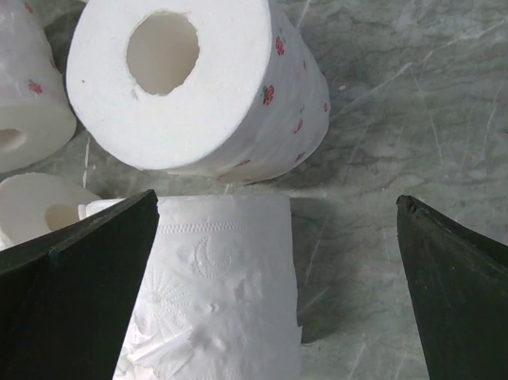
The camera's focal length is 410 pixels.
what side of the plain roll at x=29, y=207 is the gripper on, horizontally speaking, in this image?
right
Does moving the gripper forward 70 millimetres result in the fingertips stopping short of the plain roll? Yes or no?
no
